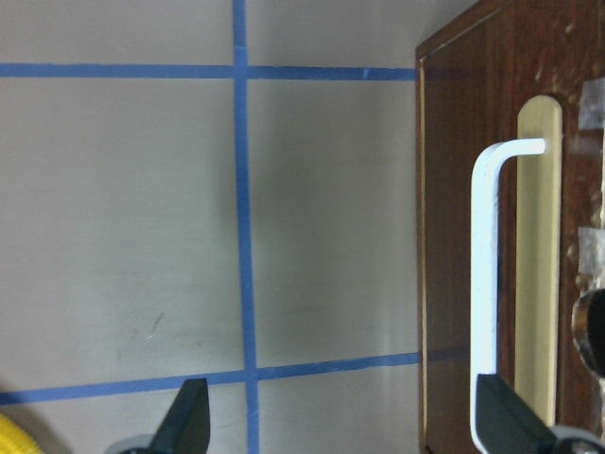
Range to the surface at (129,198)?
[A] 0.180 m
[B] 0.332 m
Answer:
[B]
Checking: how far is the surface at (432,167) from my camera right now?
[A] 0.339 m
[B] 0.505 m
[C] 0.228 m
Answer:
[A]
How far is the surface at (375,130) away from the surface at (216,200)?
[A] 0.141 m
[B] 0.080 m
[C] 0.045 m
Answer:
[A]
